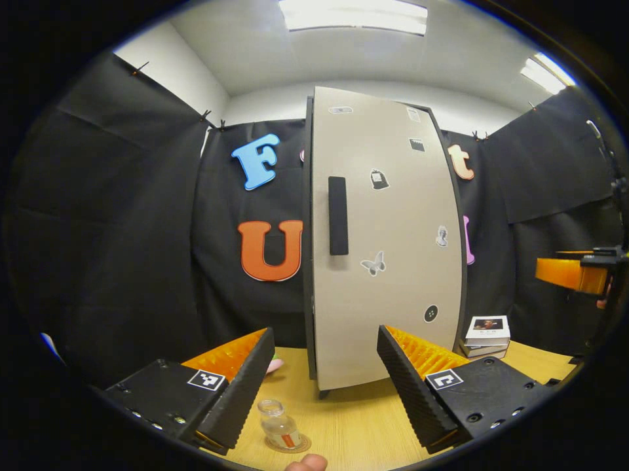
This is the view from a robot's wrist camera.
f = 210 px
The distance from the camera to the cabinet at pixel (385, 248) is 35.6cm.
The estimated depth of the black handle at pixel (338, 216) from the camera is 34.1cm.
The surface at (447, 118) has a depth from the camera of 118.4cm.
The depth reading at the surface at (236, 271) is 87.3cm.
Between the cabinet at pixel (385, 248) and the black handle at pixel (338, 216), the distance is 10.9cm.
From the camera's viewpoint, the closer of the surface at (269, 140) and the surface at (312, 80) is the surface at (269, 140).
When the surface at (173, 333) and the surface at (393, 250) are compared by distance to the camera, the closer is the surface at (393, 250).
